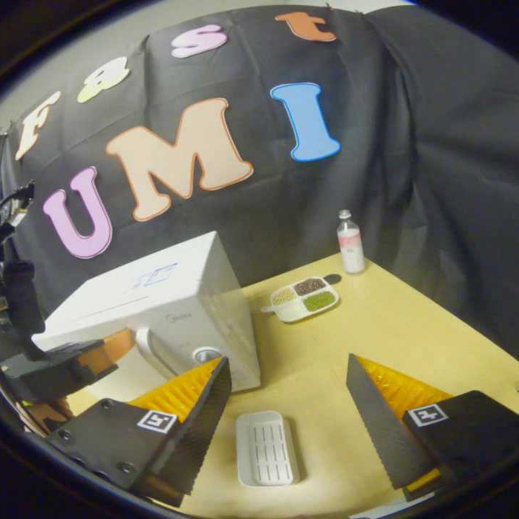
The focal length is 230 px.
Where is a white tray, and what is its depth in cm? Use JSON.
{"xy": [292, 311], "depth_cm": 52.8}
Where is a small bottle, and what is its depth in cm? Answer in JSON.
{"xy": [349, 233], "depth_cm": 55.0}
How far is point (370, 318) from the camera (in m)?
0.439
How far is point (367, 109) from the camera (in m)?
0.532
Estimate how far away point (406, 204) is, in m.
0.737
